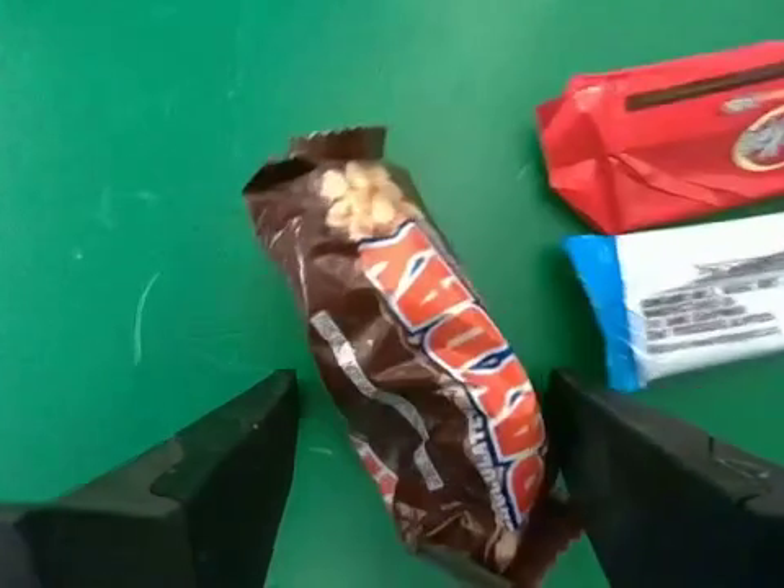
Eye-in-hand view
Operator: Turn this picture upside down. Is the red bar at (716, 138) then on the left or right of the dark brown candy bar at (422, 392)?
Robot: Left.
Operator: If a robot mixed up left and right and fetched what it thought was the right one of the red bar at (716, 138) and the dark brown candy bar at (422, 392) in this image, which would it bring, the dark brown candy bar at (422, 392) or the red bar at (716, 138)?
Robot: The dark brown candy bar.
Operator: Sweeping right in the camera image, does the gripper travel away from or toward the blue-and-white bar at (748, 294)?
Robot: Toward.
